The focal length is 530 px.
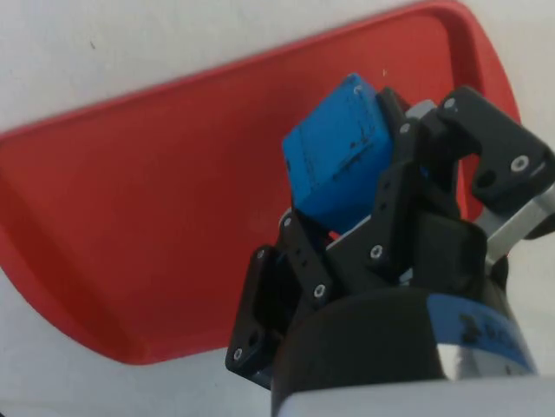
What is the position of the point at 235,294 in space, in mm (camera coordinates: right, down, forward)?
(-39, 67, 463)

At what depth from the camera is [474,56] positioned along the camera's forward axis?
1.066 feet

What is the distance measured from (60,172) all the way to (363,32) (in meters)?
0.23

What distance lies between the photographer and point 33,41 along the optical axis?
0.32m

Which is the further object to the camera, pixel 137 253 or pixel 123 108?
pixel 137 253

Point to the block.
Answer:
(336, 161)

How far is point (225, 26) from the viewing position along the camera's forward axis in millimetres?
321

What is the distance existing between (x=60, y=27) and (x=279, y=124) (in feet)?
0.48

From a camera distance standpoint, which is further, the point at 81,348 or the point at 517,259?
the point at 81,348

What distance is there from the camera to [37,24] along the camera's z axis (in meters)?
0.32

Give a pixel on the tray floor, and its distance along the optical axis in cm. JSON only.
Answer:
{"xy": [146, 199], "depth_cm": 39.7}

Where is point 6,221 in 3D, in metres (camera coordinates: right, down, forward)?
(-0.197, 0.003, 0.384)

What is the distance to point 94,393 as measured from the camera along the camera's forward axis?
1.815 ft

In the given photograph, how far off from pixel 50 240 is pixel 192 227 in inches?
4.26

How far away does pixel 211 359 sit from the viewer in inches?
20.65

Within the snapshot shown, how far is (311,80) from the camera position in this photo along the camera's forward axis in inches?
13.49

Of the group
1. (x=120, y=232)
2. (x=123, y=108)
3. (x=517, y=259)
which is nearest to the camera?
(x=123, y=108)

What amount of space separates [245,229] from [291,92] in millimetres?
122

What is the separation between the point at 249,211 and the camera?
16.04 inches
